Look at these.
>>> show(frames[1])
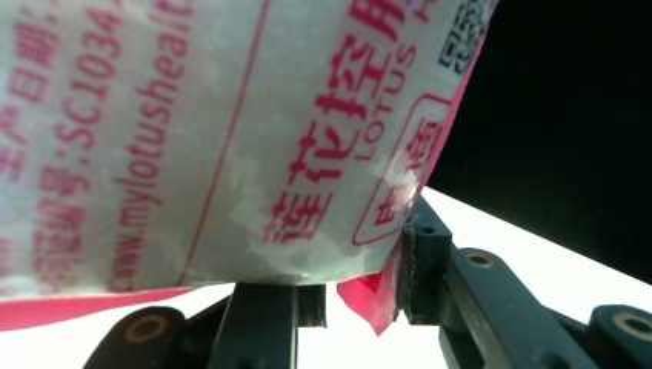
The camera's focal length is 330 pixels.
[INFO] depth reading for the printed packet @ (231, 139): 4 centimetres.
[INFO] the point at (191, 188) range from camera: 5 centimetres.
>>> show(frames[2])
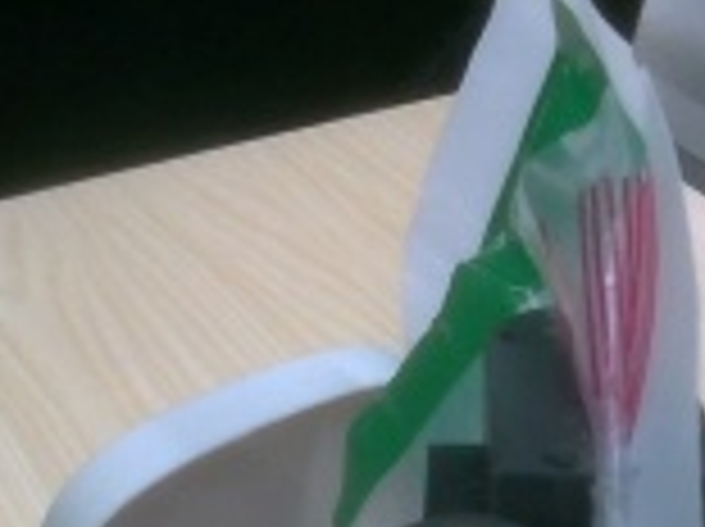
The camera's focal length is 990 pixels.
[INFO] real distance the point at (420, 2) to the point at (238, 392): 81 centimetres.
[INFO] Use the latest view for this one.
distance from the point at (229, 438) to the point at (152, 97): 68 centimetres.
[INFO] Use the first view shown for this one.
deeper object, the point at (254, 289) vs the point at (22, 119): The point at (254, 289).
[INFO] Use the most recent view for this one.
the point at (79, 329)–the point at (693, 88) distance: 209 centimetres.
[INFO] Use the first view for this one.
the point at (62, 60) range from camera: 4 centimetres.
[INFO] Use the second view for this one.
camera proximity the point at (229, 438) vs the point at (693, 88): The point at (229, 438).
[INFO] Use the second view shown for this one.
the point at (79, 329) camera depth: 43 centimetres.
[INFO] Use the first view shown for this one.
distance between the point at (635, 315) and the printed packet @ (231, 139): 7 centimetres.
